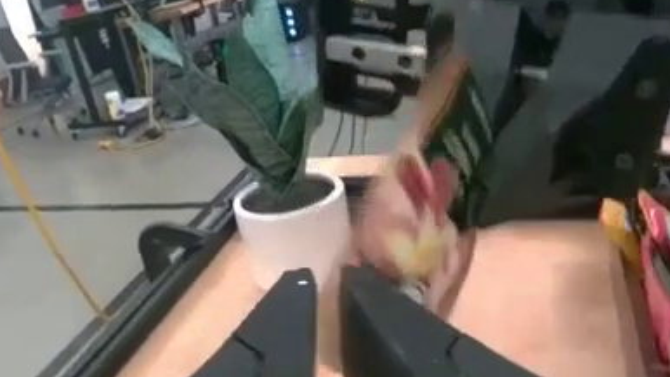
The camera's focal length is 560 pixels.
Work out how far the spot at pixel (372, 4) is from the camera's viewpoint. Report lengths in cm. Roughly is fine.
22 cm
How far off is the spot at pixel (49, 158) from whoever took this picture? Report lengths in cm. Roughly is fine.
410 cm
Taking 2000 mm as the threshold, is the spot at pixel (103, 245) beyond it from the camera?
Yes
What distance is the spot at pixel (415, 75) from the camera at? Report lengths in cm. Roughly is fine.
23 cm
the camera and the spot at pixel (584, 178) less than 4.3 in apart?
No
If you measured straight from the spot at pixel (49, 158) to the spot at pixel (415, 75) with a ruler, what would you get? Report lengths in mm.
4478 mm
